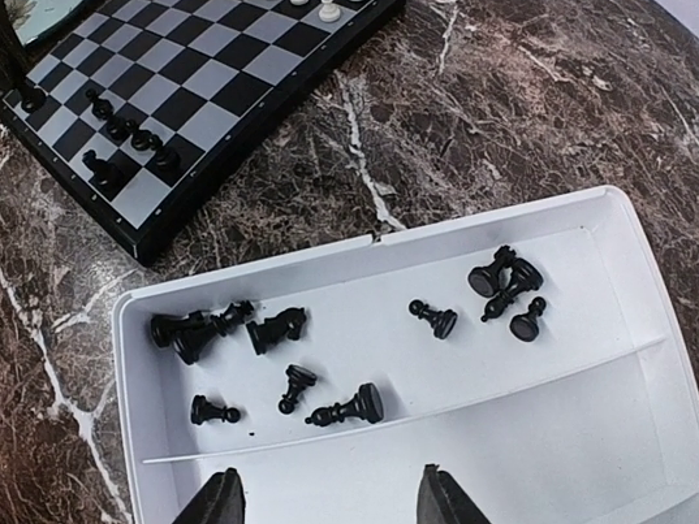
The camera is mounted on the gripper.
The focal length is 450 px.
- the point at 276,42 → the point at 577,60 length (centimeters): 23
- distance camera to the point at 276,42 (centimeters): 30
- real distance the point at 124,121 to the point at 424,333 (centimeters): 25
- nearer of the point at 424,333 and the point at 124,121: point at 424,333
- camera depth of the point at 480,346 (centimeters): 22
- more distant: the point at 266,386 or the point at 163,187: point at 163,187
- estimated depth of the point at 577,60 (centimeters): 29
